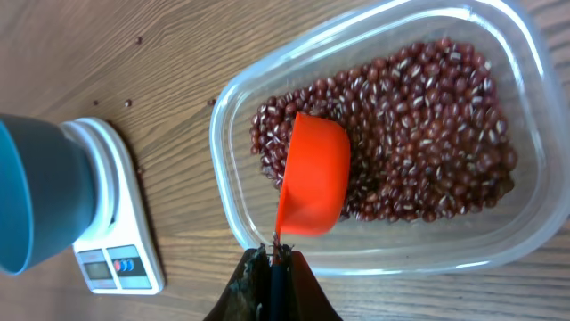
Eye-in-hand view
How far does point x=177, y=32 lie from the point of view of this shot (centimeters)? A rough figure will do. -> 28cm
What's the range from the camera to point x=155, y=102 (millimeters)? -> 308mm
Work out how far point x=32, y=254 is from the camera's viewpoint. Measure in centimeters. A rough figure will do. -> 26cm
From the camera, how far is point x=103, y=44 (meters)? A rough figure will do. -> 0.35m
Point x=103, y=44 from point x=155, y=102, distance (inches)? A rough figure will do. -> 5in
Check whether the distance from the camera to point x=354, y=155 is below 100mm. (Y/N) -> N
